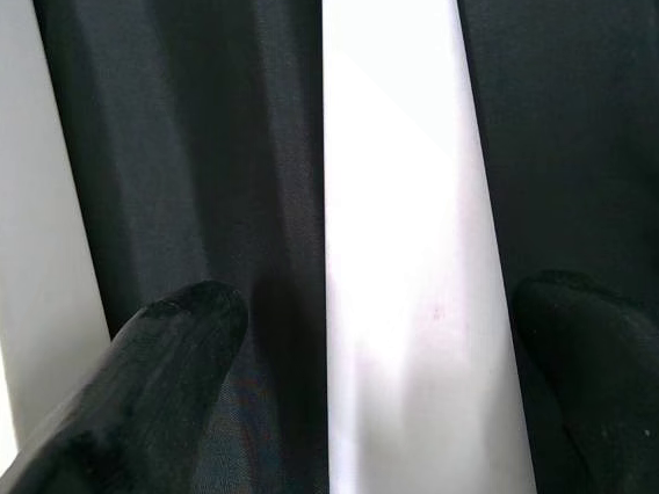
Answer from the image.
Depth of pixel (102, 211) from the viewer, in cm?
The z-distance from the camera to pixel (102, 211) is 12.2 centimetres.
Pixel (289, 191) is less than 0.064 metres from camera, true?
no
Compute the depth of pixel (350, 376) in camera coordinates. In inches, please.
The camera is separated from pixel (350, 376) by 3.5 inches.
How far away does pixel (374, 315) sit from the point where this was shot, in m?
Measured from the camera, pixel (374, 315) is 0.089 metres away.
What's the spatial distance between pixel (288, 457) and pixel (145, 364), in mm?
distance from pixel (288, 457) to pixel (145, 364) is roughly 61 millimetres
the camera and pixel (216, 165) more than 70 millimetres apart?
yes
